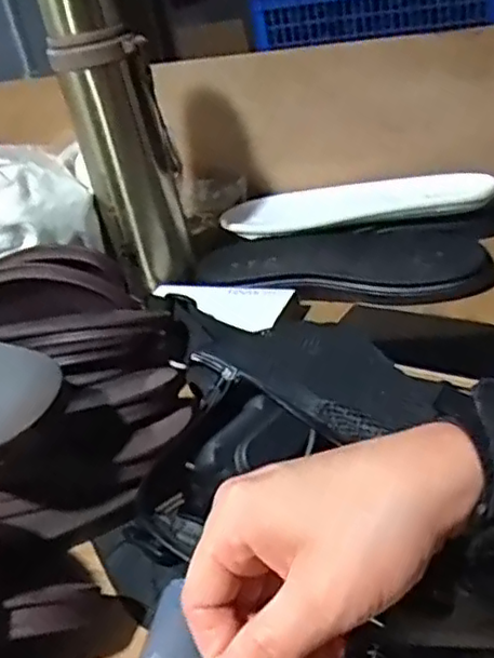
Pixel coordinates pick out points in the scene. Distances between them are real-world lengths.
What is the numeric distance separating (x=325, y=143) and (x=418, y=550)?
1.991ft

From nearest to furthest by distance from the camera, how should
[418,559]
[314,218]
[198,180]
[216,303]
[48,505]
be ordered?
[418,559] < [48,505] < [216,303] < [314,218] < [198,180]

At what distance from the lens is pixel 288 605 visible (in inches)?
9.88

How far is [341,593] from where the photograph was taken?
0.242m

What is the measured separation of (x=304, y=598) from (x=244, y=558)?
0.095 ft

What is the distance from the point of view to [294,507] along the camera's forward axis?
0.830ft

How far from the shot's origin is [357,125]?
755mm

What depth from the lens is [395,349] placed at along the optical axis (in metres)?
0.569

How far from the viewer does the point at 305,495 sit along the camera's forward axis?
9.95 inches

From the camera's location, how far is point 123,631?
1.317 feet

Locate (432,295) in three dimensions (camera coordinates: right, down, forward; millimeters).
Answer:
(167, -30, 608)

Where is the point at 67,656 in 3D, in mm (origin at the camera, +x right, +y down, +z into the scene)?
(-88, 161, 363)

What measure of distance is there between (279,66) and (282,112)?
0.176 ft

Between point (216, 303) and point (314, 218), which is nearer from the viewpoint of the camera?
point (216, 303)

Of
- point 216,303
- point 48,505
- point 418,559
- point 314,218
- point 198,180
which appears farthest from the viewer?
point 198,180

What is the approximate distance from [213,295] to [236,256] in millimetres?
81

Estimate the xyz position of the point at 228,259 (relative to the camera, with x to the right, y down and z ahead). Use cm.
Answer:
(-1.9, -7.2, 70.9)

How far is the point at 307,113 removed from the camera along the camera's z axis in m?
0.756

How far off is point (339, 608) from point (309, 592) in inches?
0.45

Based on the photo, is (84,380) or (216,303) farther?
(216,303)

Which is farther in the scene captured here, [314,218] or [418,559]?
[314,218]

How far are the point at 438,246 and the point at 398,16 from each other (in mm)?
1792

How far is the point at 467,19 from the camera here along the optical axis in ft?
6.820
